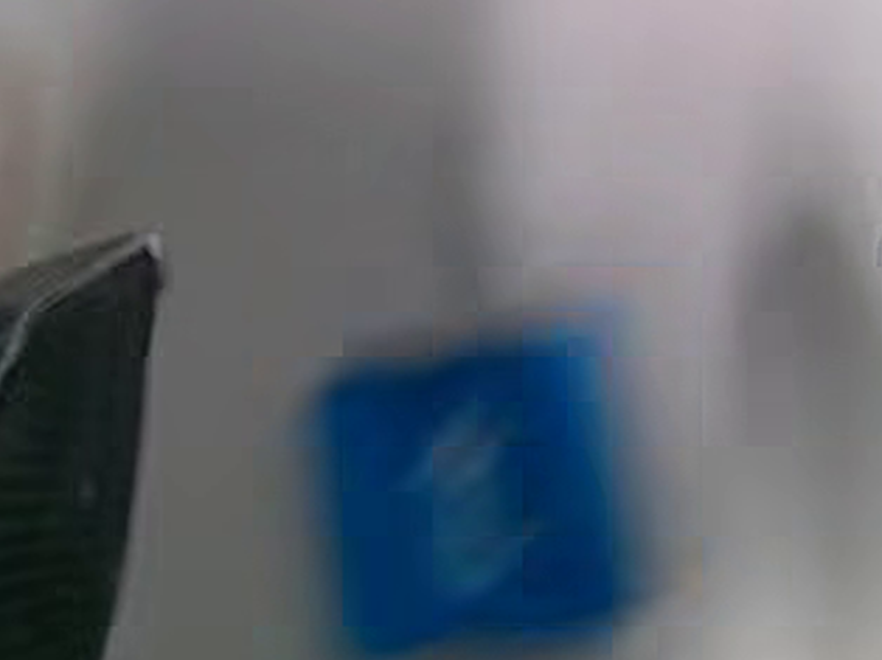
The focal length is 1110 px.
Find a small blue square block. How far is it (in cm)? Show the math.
Position in the image: (473, 459)
Edges: (326, 505), (617, 473)
Span in pixels = sqrt((617 - 326)^2 + (505 - 473)^2) = 293 px
True span: about 3.1 cm
Distance = focal length * true span / span in pixels = 1110 * 3.1 / 293 = 11.7 cm
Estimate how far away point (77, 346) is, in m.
0.079
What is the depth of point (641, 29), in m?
0.137
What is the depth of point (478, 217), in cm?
13.2
